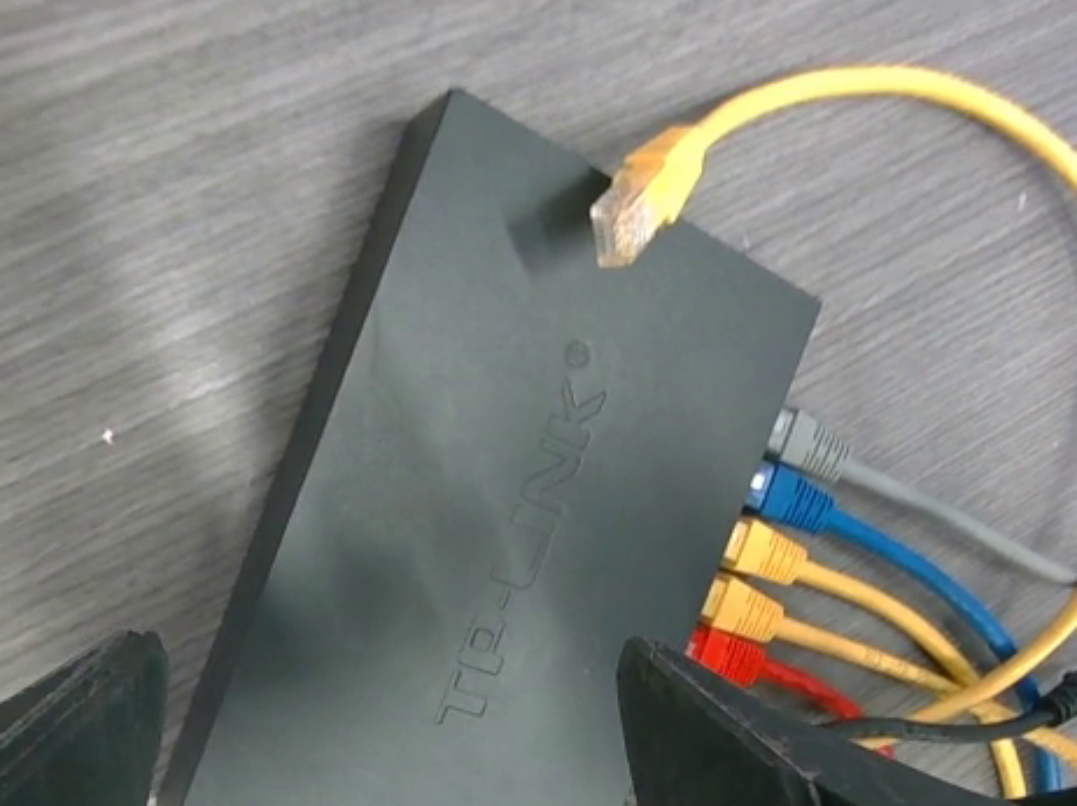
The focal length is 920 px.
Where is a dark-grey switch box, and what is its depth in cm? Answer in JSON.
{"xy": [532, 434], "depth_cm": 18.8}
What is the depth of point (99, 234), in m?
0.177
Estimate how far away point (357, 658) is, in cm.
18.4
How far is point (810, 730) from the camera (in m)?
0.101
